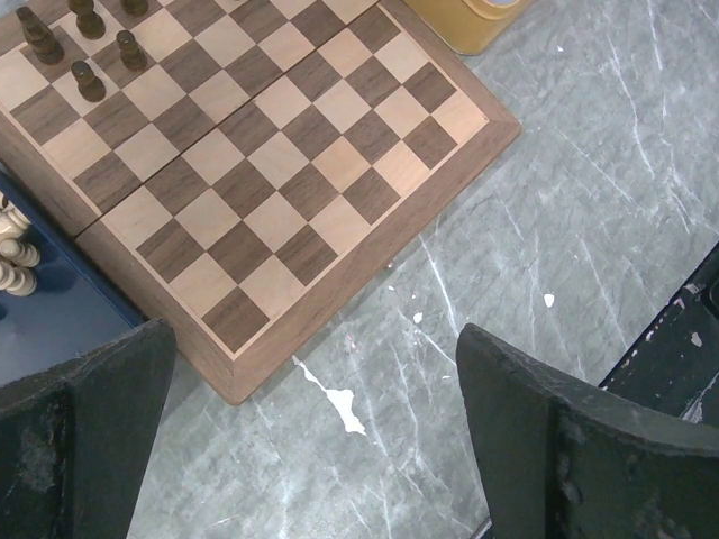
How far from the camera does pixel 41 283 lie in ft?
0.976

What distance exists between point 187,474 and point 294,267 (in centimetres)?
14.8

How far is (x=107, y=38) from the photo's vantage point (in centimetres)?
31.2

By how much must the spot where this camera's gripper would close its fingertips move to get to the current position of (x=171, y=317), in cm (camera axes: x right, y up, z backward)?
(-10.1, -1.1, -14.2)

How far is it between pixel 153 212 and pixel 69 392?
231 mm

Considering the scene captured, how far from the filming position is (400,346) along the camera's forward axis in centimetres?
34.6

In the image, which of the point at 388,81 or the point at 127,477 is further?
the point at 388,81

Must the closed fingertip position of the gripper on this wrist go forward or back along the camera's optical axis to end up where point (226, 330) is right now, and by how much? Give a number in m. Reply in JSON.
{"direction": "forward", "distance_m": 0.149}

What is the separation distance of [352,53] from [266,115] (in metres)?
0.080

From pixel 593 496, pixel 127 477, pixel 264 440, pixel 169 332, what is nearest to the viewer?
pixel 593 496

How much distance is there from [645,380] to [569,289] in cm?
9.1

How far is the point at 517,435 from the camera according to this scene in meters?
0.100

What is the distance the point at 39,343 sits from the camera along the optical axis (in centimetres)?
29.2

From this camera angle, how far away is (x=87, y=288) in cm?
30.2

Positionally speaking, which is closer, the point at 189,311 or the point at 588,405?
the point at 588,405

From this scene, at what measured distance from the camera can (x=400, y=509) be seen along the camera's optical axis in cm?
32.7

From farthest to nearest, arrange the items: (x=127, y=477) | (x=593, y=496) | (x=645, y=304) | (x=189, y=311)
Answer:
1. (x=645, y=304)
2. (x=189, y=311)
3. (x=127, y=477)
4. (x=593, y=496)

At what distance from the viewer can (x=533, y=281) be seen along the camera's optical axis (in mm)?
378

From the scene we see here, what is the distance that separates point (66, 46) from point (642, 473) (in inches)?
14.73

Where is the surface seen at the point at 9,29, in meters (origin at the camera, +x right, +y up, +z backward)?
(-0.226, 0.155, -0.298)

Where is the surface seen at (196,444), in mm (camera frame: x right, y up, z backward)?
(-105, -112, -305)

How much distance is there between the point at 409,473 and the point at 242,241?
0.193 m

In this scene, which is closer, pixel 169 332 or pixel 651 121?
pixel 169 332

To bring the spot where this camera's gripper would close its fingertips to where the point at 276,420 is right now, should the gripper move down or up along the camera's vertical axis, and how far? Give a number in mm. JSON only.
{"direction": "down", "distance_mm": 82}

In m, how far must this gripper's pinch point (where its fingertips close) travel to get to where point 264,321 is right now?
0.163

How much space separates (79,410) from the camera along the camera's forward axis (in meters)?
0.091

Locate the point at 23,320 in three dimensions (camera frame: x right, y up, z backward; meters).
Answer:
(-0.212, -0.032, -0.292)
